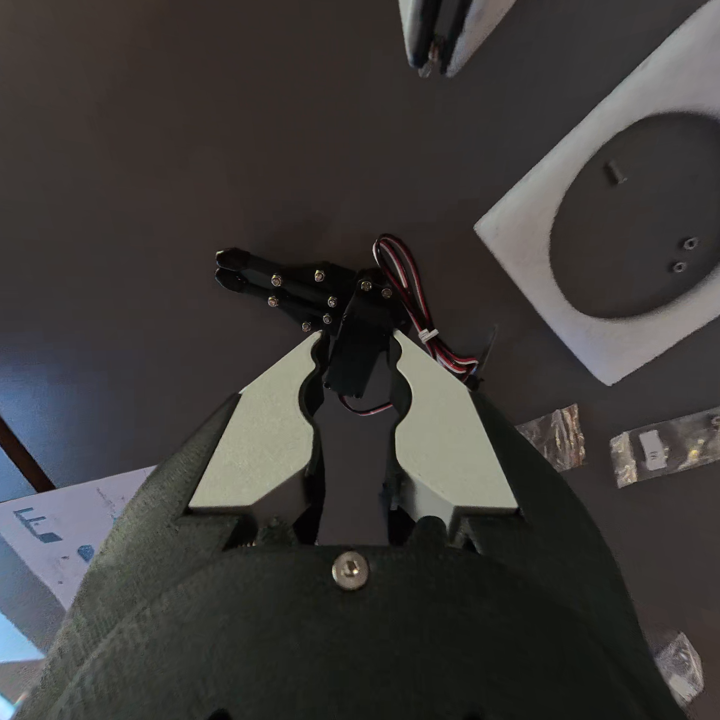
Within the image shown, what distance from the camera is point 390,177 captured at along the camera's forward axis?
0.153 m

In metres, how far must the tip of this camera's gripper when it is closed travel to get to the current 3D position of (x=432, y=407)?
0.073

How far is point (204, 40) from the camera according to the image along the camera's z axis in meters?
0.139

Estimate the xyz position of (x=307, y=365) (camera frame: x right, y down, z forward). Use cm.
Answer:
(-1.9, 0.2, 10.7)

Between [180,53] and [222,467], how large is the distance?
0.623 ft

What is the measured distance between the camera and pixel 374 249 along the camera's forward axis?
0.159m

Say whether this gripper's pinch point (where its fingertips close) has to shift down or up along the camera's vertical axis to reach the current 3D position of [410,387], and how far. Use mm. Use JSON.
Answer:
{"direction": "down", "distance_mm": 23}

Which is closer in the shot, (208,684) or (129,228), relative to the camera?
(208,684)

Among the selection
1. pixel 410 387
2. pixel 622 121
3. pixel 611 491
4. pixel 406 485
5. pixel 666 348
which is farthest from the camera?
pixel 611 491

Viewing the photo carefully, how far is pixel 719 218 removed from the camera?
0.148 m

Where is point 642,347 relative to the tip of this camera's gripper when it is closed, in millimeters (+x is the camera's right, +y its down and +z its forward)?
(151, 8, 8)

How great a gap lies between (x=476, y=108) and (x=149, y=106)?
15.9 cm

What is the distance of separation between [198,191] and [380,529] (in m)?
0.257

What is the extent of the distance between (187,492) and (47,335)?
22.0cm

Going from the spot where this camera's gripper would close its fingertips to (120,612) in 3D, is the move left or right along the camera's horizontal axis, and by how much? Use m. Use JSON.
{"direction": "left", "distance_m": 0.038}

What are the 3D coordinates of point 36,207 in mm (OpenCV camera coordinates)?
(-183, -86, 171)

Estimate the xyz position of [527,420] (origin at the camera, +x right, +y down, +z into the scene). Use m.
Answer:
(0.107, 0.039, 0.193)

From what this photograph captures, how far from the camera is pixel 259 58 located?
0.460ft

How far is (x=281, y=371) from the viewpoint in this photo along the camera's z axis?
0.344 ft

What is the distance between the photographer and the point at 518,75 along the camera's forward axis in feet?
0.444

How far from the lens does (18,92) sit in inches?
5.98

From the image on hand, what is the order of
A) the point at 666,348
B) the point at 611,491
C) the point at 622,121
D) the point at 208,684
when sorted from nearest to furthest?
1. the point at 208,684
2. the point at 622,121
3. the point at 666,348
4. the point at 611,491

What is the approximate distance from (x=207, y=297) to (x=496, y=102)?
0.590 feet

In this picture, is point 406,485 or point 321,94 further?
point 321,94

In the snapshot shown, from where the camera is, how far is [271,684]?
3.9 cm

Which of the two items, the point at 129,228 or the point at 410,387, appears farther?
the point at 129,228

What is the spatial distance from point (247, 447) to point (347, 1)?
187mm
